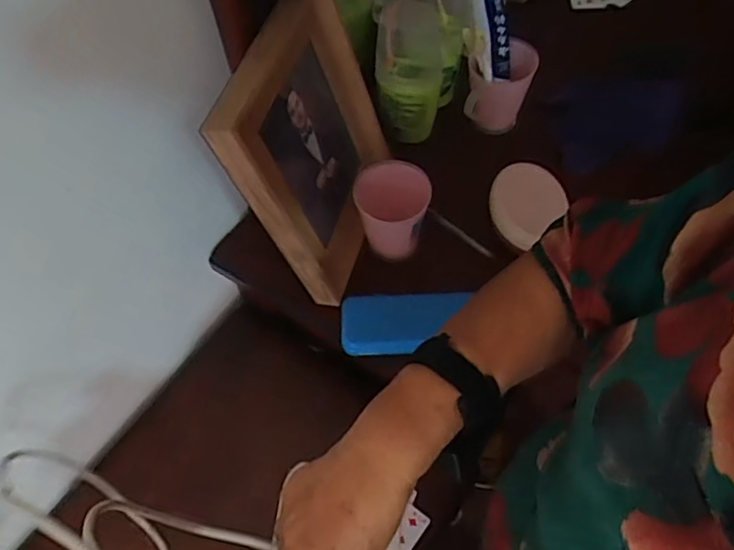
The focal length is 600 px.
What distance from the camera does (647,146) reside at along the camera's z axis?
105.7cm

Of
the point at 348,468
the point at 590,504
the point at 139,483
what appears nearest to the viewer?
the point at 590,504

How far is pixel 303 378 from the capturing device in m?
1.031

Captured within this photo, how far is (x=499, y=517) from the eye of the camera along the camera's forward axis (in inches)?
20.30

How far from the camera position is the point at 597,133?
975 millimetres

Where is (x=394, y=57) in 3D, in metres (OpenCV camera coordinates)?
(0.037, -0.297, 0.821)

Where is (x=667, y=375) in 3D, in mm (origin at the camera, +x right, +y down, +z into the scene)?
(153, 51, 308)

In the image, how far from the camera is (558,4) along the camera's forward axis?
0.991 m

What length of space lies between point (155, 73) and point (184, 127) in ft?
0.274

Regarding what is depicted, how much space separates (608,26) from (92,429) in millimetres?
1023

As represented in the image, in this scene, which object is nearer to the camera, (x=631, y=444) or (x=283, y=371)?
(x=631, y=444)

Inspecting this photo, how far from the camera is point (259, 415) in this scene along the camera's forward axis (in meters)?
1.000

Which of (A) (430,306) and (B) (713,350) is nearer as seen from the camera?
(B) (713,350)

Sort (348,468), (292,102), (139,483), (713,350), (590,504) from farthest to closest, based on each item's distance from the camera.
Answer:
(139,483) → (292,102) → (348,468) → (590,504) → (713,350)

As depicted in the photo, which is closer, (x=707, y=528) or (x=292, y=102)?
(x=707, y=528)

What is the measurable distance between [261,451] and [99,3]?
698 mm

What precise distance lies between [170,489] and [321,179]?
0.542 metres

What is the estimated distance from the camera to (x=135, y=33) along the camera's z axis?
671mm

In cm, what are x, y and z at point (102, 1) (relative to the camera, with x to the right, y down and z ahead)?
(-28.9, -29.9, 65.5)

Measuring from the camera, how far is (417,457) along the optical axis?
0.397 metres

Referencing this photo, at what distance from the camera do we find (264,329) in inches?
37.95

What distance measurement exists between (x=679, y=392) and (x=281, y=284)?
23.37 inches

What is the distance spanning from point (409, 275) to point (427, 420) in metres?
0.449
